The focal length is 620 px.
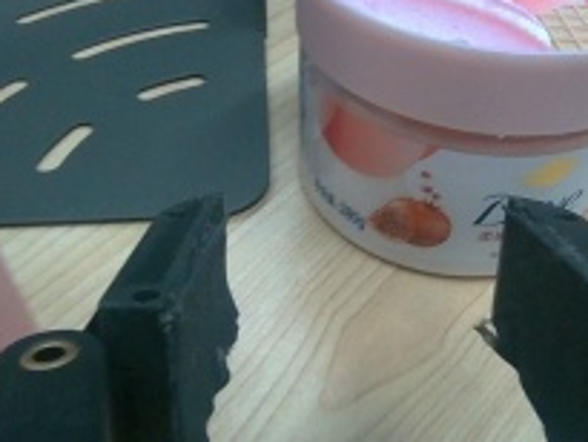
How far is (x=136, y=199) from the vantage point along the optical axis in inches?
7.46

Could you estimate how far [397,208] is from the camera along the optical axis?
0.158 m

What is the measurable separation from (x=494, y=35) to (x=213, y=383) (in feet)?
0.286

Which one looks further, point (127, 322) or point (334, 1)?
point (334, 1)

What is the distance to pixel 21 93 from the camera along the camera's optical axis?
0.229 meters

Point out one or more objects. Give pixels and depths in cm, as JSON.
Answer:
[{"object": "jar", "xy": [480, 67], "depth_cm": 12.4}, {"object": "tray", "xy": [55, 55], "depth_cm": 24.6}]

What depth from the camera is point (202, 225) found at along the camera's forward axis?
96 mm

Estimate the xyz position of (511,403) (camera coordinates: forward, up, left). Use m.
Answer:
(0.145, -0.043, -0.052)

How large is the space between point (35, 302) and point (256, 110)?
0.098 metres

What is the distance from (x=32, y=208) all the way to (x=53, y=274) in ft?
0.088

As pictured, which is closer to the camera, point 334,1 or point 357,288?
point 334,1

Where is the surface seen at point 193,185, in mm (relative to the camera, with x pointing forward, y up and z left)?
(194, 11, 31)

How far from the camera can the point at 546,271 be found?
0.284 ft

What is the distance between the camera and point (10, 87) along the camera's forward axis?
9.18 inches

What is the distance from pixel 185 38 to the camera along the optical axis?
9.99 inches

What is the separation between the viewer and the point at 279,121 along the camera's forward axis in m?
0.219

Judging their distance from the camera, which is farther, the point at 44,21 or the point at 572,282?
the point at 44,21

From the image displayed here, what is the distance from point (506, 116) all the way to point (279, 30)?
153 mm
